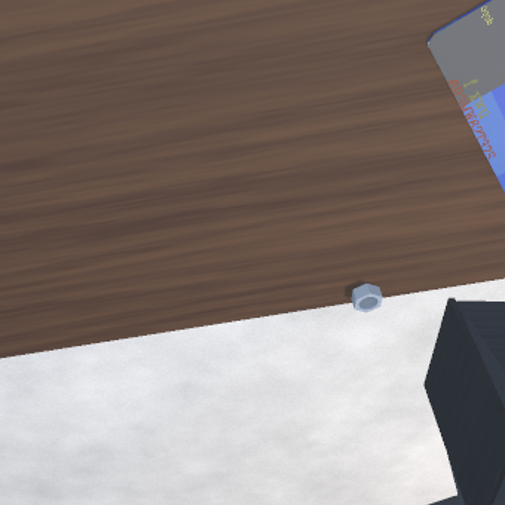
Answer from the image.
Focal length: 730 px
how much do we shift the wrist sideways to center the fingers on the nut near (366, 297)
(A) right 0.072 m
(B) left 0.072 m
A
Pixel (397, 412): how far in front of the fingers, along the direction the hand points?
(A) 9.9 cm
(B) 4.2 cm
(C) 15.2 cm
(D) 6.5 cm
C
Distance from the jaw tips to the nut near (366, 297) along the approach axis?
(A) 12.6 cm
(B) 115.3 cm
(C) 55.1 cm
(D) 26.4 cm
A
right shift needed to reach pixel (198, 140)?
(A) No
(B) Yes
B
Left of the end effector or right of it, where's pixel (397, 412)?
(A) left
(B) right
B
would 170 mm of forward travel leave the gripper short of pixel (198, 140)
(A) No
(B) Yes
A
